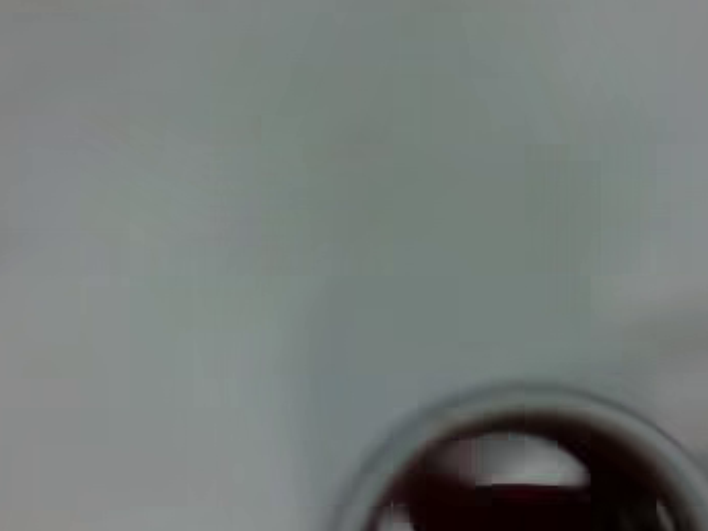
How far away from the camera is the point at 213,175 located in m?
0.348

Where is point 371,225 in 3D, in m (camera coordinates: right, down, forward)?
(0.005, -0.011, 0.342)

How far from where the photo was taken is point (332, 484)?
12.95 inches

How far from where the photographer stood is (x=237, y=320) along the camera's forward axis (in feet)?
1.114

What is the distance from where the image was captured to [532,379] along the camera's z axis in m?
0.330

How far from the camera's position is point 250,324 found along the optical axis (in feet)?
1.113

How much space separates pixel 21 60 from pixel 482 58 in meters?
0.131

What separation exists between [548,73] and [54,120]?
140mm

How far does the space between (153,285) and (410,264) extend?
0.071 metres

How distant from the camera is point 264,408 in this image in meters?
0.334

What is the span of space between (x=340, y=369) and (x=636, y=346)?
7.9 centimetres

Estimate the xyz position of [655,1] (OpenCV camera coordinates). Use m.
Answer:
(0.085, -0.075, 0.349)

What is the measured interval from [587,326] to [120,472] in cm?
13.0

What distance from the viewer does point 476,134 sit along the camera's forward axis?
13.58 inches

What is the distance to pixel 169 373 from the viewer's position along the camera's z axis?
1.110 ft

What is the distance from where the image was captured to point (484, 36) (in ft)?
1.151

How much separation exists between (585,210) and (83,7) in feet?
0.508

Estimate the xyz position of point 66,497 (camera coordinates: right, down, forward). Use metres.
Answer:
(-0.075, 0.061, 0.334)
